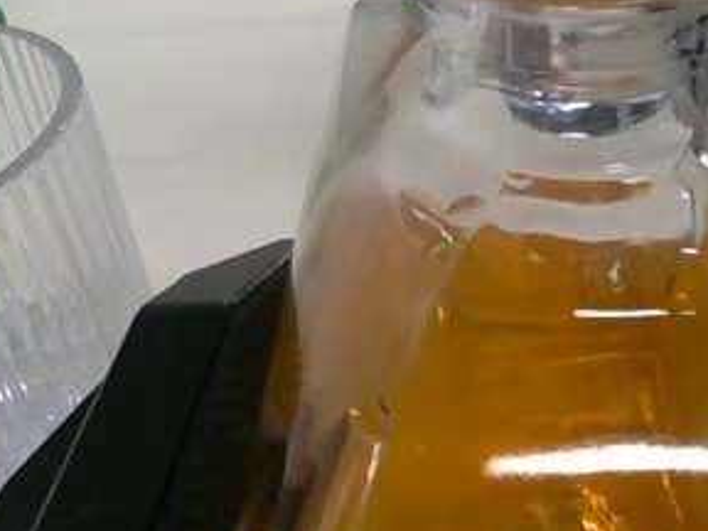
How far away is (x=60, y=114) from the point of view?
0.498ft

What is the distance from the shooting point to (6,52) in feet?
0.57

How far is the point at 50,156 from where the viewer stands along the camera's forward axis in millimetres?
146

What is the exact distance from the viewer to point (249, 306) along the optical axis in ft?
0.26

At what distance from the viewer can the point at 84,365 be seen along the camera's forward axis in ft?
0.55

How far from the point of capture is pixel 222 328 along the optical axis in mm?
75

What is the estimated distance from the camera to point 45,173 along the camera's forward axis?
0.15 m

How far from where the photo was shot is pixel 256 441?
0.07 m

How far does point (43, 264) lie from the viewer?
0.497 feet
